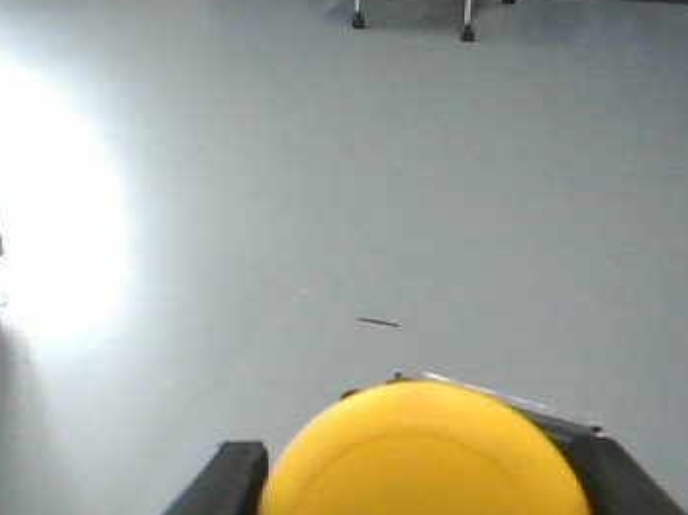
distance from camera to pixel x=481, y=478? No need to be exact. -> 0.1 meters
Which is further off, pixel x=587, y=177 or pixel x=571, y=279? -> pixel x=587, y=177
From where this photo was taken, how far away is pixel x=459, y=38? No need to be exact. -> 3.7 meters
